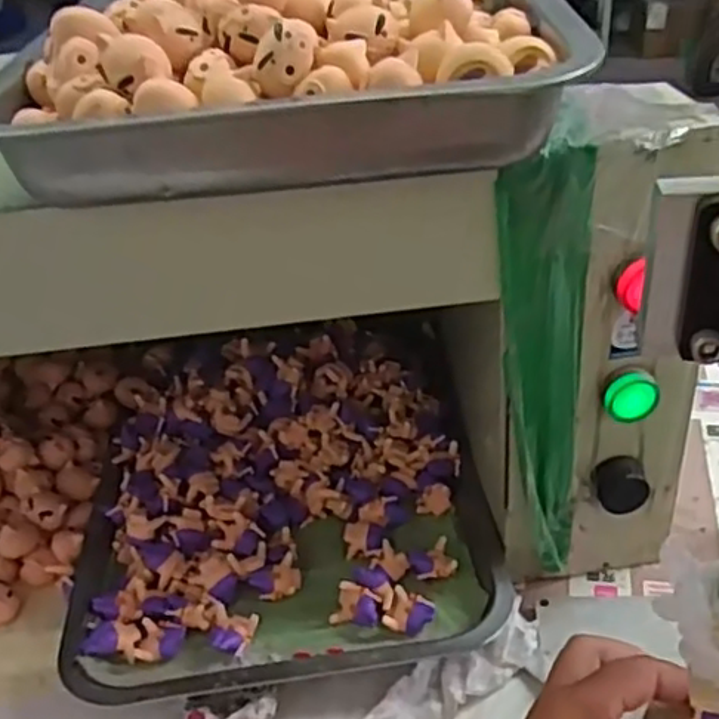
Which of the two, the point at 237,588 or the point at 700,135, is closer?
the point at 700,135

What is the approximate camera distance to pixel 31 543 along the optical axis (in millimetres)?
548

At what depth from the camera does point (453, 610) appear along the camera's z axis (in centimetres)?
49.8

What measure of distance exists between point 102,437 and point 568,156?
1.341 feet

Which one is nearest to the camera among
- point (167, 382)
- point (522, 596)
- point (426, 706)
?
point (426, 706)

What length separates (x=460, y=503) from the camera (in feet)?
1.830

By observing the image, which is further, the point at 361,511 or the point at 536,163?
the point at 361,511

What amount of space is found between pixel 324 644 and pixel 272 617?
0.128 ft

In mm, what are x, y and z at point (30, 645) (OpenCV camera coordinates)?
(-198, 173, 507)

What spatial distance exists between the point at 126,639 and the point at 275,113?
0.314m

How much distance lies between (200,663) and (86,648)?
65 mm

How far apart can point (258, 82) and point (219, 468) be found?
1.015 ft

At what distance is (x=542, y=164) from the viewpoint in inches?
14.93

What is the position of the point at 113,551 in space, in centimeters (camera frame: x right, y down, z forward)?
(-15.8, 12.3, 54.2)

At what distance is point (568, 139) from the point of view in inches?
15.01

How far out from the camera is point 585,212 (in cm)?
39.0

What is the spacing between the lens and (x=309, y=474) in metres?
0.585

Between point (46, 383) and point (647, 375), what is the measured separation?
0.456 metres

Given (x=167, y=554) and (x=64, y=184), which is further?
(x=167, y=554)

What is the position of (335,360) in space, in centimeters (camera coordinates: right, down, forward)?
(-1.8, 0.1, 62.7)

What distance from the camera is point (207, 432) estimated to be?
0.622 metres

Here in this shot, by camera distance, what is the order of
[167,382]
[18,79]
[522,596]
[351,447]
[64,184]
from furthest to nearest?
[167,382] > [351,447] > [522,596] > [18,79] > [64,184]

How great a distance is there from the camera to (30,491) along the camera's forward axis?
0.571 meters
